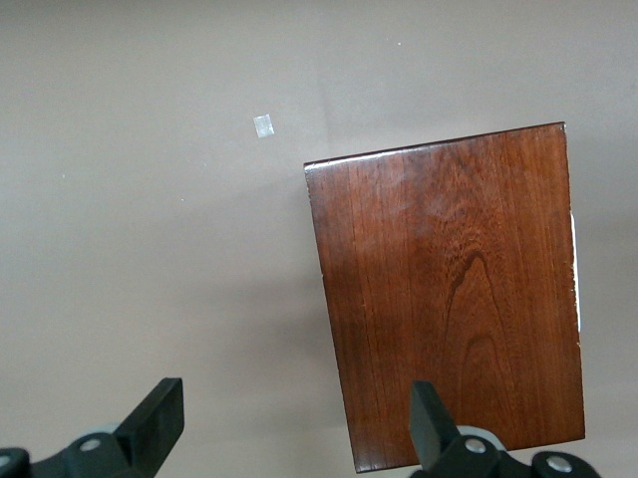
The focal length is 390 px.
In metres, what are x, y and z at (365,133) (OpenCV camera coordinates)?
(0.064, -0.163, 0.574)

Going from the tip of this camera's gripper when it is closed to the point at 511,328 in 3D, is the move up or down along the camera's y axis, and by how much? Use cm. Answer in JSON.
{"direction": "down", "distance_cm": 2.6}

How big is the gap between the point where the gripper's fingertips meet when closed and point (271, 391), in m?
0.51

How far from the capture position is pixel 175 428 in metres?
0.14

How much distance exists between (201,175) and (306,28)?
10.35 inches

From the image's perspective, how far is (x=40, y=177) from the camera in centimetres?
58.1

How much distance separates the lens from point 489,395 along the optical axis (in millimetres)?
411

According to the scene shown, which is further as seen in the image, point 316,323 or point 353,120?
point 316,323

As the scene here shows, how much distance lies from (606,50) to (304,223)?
508 mm

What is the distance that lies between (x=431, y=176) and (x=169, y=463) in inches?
25.05

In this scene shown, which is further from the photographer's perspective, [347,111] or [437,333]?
[347,111]

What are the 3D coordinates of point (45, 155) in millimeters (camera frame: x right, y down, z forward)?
(-417, -132, 576)

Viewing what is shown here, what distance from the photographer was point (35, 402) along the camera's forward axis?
0.64 m

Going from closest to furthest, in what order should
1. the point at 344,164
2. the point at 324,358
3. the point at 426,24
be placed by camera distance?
the point at 344,164 → the point at 426,24 → the point at 324,358

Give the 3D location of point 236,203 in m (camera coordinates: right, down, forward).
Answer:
(-0.130, -0.060, 0.588)

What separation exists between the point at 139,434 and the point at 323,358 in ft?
1.74

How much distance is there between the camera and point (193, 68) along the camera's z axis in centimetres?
55.8

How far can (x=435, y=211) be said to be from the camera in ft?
1.25

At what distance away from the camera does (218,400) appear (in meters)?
0.64

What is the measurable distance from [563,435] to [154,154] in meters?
0.64

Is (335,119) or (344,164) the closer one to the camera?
(344,164)

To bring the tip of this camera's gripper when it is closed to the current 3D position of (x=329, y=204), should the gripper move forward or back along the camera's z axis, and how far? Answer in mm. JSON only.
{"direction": "forward", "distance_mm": 215}

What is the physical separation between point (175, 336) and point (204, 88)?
1.268 feet

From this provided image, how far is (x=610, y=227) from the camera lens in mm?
596

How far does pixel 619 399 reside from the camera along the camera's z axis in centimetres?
63.9

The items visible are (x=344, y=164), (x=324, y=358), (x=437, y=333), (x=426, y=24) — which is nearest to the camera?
(x=344, y=164)

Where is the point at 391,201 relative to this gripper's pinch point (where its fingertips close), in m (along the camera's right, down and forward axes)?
(0.078, -0.103, 0.215)
